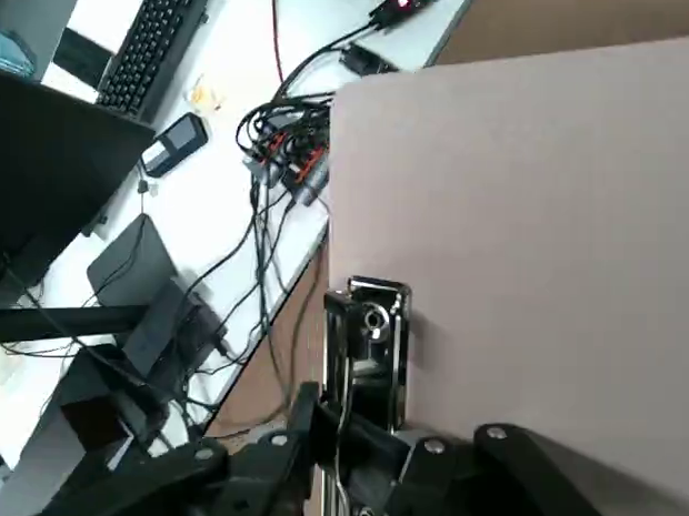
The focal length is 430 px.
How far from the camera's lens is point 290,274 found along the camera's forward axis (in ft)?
1.941

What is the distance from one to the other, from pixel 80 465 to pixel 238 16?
684mm

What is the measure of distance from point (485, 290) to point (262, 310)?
514 mm

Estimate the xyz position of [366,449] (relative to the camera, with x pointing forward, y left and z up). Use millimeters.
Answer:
(104, -5, -47)

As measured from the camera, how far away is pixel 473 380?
119mm

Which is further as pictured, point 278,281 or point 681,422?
point 278,281

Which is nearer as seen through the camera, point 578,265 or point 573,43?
point 578,265

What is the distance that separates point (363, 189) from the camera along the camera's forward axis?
13.0 centimetres

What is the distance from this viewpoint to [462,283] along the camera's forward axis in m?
0.120

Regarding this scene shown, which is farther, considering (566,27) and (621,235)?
(566,27)

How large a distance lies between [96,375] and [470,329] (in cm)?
68.7

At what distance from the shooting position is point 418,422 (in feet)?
0.407

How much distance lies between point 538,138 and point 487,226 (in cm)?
2.6

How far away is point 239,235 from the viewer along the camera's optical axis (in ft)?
2.070

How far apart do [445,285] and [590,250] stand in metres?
0.038

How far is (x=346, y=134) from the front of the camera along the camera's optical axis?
5.21 inches

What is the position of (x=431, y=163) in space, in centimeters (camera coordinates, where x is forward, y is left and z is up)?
(12.1, -2.4, 2.6)

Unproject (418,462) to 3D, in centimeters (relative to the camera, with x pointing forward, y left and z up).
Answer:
(9.8, -1.7, -4.7)

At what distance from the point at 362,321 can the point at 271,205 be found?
49.9 cm

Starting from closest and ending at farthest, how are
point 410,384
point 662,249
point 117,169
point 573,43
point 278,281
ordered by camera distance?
point 662,249 < point 410,384 < point 573,43 < point 117,169 < point 278,281

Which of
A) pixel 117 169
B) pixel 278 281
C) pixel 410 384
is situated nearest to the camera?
pixel 410 384

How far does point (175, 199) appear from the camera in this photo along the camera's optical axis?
0.687m

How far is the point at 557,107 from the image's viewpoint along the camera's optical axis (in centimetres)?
10.8
